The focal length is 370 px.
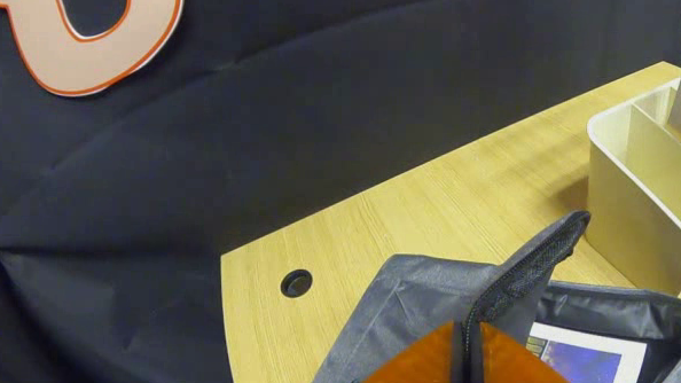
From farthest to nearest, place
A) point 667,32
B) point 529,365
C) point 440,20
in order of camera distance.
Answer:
point 667,32 > point 440,20 > point 529,365

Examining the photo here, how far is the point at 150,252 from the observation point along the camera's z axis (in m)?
0.626

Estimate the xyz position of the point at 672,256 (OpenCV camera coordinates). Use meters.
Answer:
(0.317, 0.081, 0.245)

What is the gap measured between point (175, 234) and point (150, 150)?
0.195 m

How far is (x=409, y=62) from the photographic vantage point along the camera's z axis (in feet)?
1.686

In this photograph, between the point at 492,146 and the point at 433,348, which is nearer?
the point at 433,348

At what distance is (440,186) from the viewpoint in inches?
24.74

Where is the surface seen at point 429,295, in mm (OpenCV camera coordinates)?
(105, 149, 434)

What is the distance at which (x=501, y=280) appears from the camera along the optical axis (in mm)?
141

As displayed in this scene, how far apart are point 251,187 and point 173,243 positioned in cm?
20.6

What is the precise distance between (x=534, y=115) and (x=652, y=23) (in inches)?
17.61

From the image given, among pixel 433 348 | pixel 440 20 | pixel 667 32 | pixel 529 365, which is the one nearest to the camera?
pixel 529 365

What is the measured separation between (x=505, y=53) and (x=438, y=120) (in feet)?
0.599

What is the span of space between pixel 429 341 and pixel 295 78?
443 mm

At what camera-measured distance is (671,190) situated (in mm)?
307

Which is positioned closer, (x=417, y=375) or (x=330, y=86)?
(x=417, y=375)

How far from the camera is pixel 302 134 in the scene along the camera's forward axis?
55.6 cm

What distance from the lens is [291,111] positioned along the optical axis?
20.54 inches

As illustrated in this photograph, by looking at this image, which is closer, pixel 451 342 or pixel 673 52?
pixel 451 342

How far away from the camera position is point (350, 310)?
50.9 cm

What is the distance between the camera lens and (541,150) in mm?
593

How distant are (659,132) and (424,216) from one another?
1.275 ft

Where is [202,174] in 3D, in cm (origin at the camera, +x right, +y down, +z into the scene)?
(-22.2, -2.7, 55.2)
